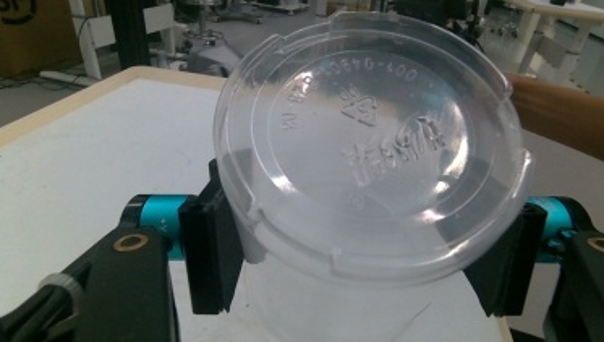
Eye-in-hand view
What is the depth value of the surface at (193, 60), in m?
Estimated at 2.065 m.
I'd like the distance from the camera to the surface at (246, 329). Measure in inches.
The surface at (246, 329) sits about 9.3 in away.
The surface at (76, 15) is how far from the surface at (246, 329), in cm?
About 223.4 cm.
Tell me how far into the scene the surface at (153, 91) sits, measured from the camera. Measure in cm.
The surface at (153, 91) sits about 56.1 cm away.
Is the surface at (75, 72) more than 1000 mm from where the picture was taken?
Yes
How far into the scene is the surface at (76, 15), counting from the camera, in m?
Close to 1.904 m.
